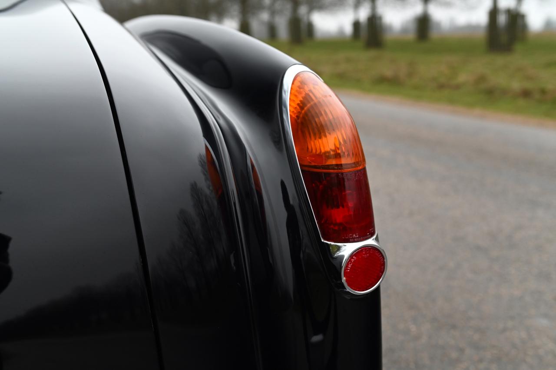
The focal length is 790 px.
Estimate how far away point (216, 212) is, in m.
0.720
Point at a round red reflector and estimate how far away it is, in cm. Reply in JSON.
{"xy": [364, 269], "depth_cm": 76.0}
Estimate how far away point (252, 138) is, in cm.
77.0
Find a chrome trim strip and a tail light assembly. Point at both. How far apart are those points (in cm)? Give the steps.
Chrome trim strip: at (333, 248), depth ≈ 75.3 cm
Tail light assembly: at (333, 178), depth ≈ 76.1 cm
Gap in the image plane ≈ 6.7 cm
Depth gap = 76.1 - 75.3 = 0.8 cm
Distance = √(gap in the image plane² + depth gap²) = √(6.7² + 0.8²) = 6.7 cm
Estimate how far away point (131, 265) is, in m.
0.677
